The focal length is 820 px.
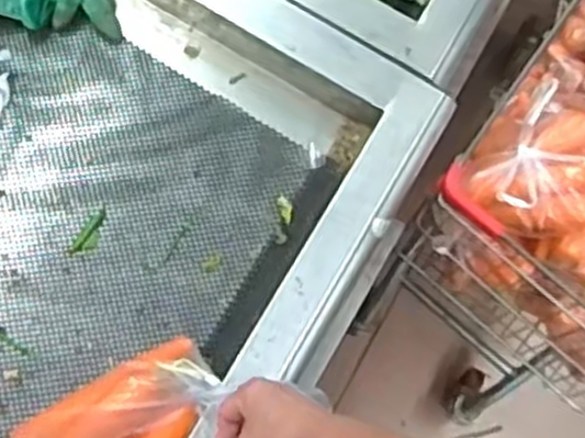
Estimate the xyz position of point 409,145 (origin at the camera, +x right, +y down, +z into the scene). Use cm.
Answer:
(11.6, -7.4, 84.0)

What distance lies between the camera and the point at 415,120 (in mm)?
843

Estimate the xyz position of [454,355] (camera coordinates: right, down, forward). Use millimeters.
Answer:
(308, 260, 1667)

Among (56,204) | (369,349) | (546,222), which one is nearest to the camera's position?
(56,204)

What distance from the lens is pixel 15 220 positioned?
0.822 metres

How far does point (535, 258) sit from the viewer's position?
0.943m

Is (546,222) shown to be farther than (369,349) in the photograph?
No

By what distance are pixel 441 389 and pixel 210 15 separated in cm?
99.5

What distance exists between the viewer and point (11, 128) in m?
0.847

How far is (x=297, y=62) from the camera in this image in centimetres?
86.5

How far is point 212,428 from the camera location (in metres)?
0.728

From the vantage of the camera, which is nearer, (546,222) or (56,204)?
(56,204)

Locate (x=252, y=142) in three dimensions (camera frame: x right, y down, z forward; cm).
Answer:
(-4.3, -8.3, 88.4)

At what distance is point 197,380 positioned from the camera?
74.5 cm

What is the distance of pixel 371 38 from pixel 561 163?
0.245m

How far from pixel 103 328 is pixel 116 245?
85mm

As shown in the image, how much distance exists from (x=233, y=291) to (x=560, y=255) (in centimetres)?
37.1

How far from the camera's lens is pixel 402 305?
5.431 feet

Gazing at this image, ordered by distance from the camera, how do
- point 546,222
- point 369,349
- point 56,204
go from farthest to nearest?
point 369,349, point 546,222, point 56,204

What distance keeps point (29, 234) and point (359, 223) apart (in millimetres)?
332

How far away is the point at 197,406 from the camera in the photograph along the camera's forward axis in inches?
29.18

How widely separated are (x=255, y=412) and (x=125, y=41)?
0.443 metres
